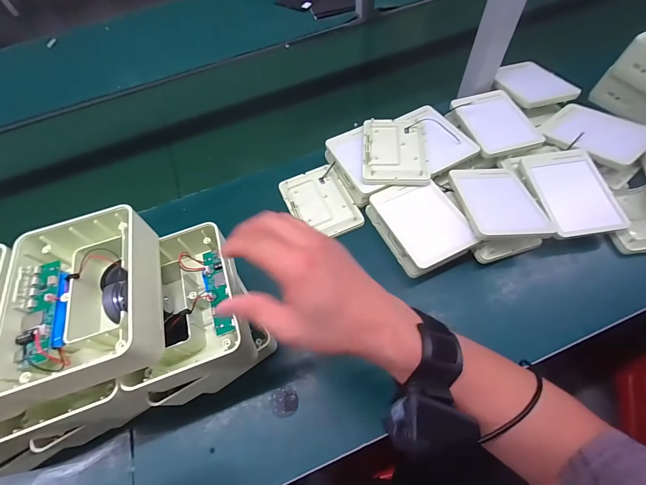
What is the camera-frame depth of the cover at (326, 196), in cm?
49.1
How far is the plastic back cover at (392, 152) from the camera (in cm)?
48.1
